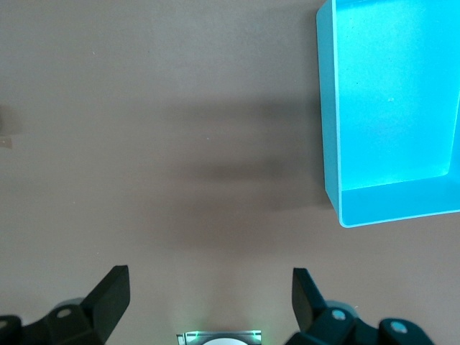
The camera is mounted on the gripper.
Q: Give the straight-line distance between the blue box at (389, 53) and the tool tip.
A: It's 44 cm.
